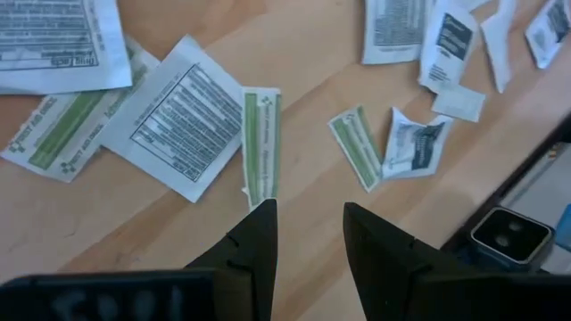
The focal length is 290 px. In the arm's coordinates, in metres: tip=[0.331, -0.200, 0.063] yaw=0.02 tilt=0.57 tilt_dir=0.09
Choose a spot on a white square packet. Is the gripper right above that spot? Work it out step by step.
White square packet: pixel (183, 116)
Spot straight below the gripper: (255, 175)
Offset right in the picture ≈ -0.032 m
Offset up in the picture ≈ 0.033 m
Picture right, in the arm's axes = (cos(yaw), sin(yaw)) = (cos(0.02), sin(0.02)) = (1.000, 0.020)
Picture up, in the arm's axes = (-sin(yaw), cos(yaw)) = (-0.020, 1.000)
Move = offset right × picture right + offset up × picture up = -0.032 × (1.000, 0.020) + 0.033 × (-0.020, 1.000) = (-0.033, 0.032) m
Goal = tip + move = (0.331, -0.200) + (-0.033, 0.032) = (0.298, -0.168) m
Distance to move = √((-0.033)² + 0.032²) = 0.046 m
Lined up (within 0.02 m)? 0.046 ≥ 0.02, so no
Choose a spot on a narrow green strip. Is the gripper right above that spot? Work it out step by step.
Narrow green strip: pixel (261, 146)
Spot straight below the gripper: (255, 175)
Offset right in the picture ≈ 0.003 m
Offset up in the picture ≈ 0.015 m
Picture right, in the arm's axes = (cos(yaw), sin(yaw)) = (cos(0.02), sin(0.02)) = (1.000, 0.020)
Picture up, in the arm's axes = (-sin(yaw), cos(yaw)) = (-0.020, 1.000)
Move = offset right × picture right + offset up × picture up = 0.003 × (1.000, 0.020) + 0.015 × (-0.020, 1.000) = (0.003, 0.015) m
Goal = tip + move = (0.331, -0.200) + (0.003, 0.015) = (0.334, -0.185) m
Distance to move = √(0.003² + 0.015²) = 0.015 m
Lined up (within 0.02 m)? 0.015 < 0.02, so yes
